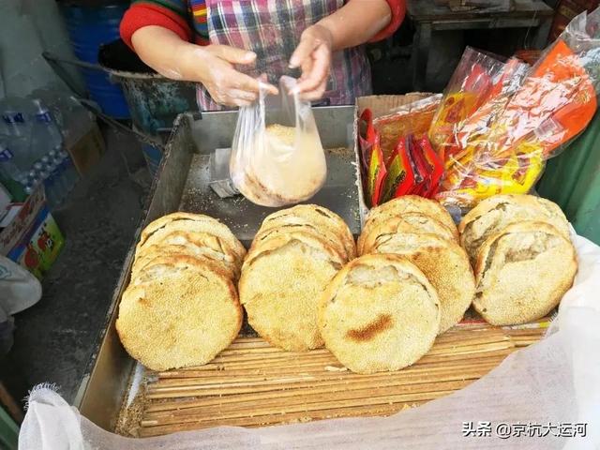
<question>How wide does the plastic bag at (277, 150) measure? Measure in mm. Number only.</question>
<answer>147</answer>
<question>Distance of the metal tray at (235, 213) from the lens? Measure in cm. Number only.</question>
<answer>113.9</answer>
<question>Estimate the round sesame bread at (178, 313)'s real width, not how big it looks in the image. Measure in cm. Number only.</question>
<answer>16.4</answer>
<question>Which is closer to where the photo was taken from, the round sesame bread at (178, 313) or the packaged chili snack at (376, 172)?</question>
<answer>round sesame bread</answer>
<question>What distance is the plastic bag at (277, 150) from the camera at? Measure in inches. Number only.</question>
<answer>41.9</answer>
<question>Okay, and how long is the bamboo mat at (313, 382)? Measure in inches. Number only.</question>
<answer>21.8</answer>
